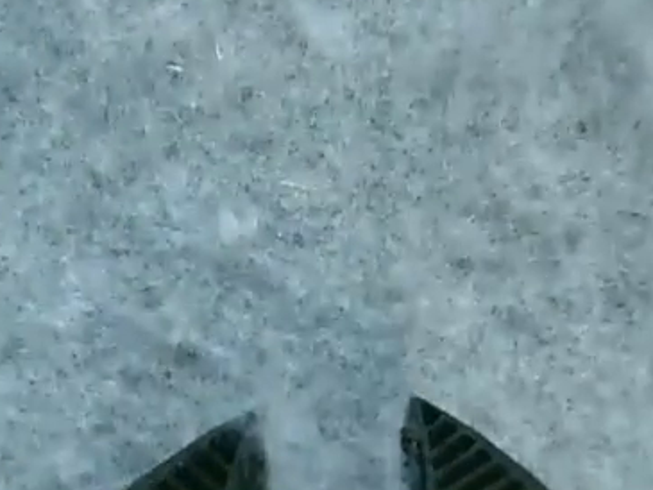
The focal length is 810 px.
The spot at [594, 242] — depth?
13.2 cm
What's the distance from my viewpoint to the spot at [535, 54]?
13.6 cm
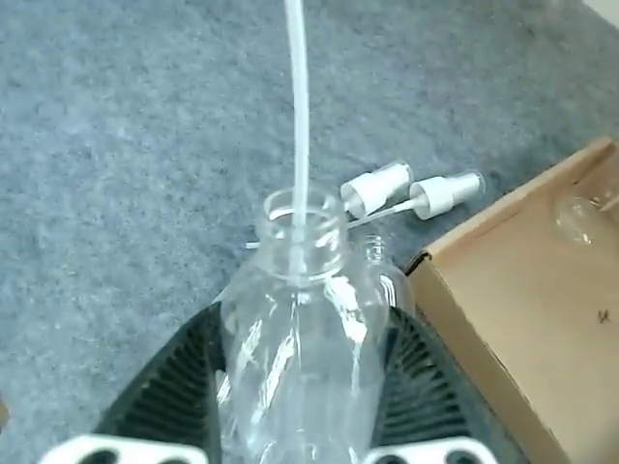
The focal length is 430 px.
The spot at [397, 230] — depth?
25.8 cm
What's the distance from my viewpoint to the spot at [346, 285]?
11.6 cm
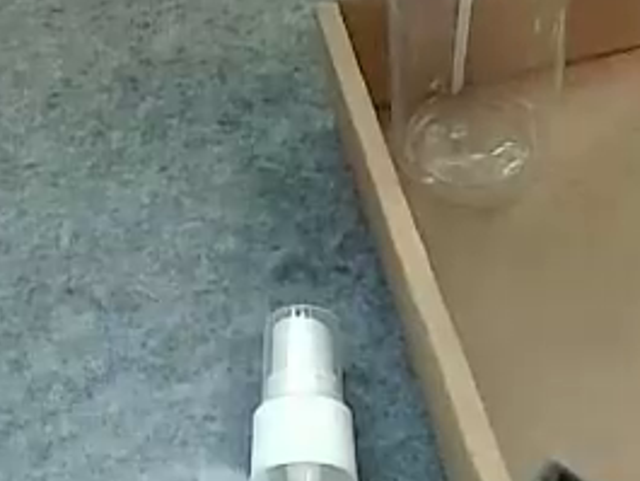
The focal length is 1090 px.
The spot at [107, 349] — depth?
26.6 cm
What's the distance from my viewpoint to the spot at [90, 407]?
25.6 cm
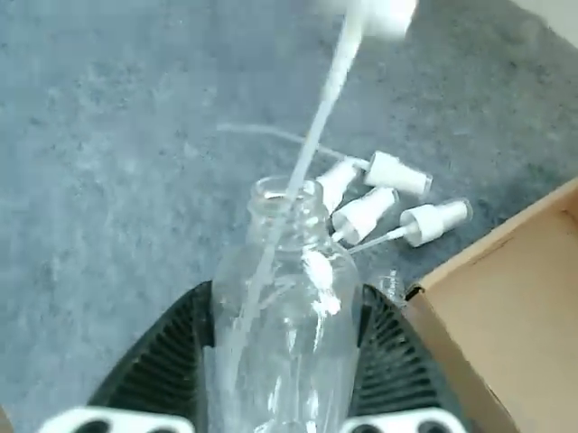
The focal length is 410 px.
The spot at [402, 108] — depth?
31.1 cm
What's the distance from my viewpoint to the spot at [548, 32]?
37.7 cm
